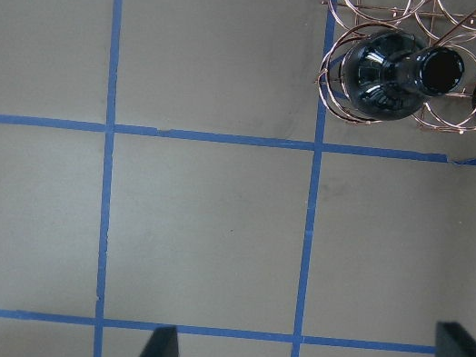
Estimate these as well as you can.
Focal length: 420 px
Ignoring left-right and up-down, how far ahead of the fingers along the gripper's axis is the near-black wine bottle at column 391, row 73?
14.8 centimeters
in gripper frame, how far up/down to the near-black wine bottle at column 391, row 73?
11.5 centimeters up
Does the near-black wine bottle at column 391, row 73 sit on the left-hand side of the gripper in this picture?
No
